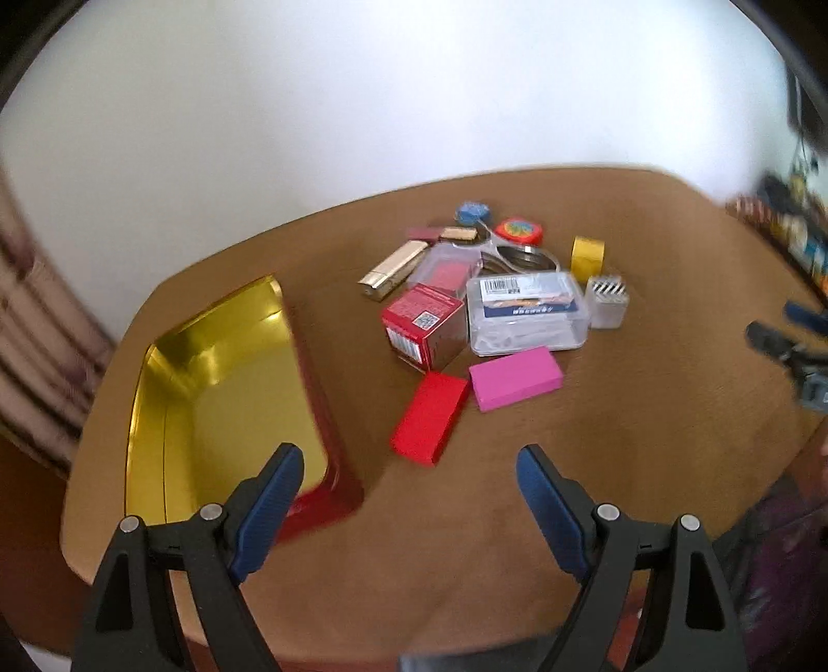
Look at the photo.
> Please work out how wide the glossy red block located at (430, 424) is. Say it as you would aloud.
three centimetres
> If I'm looking through this camera, how far away is the matte pink block located at (515, 378)? Say it as you would aloud.
twenty centimetres
> which is nearer, the glossy red block located at (430, 424) or the gold-lined tin located at (218, 378)
the glossy red block
